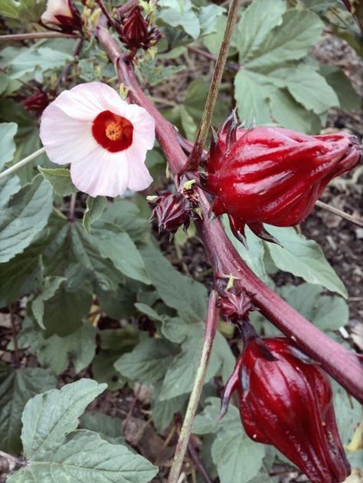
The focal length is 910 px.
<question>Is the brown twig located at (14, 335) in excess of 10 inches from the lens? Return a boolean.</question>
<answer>True</answer>
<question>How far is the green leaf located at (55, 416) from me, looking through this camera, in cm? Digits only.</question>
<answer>45.4</answer>
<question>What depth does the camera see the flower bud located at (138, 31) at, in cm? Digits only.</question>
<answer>45.8</answer>
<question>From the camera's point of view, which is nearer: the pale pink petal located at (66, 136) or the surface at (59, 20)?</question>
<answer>pale pink petal located at (66, 136)</answer>
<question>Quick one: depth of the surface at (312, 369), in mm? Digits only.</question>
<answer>354</answer>
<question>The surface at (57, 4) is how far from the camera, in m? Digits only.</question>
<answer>0.495</answer>
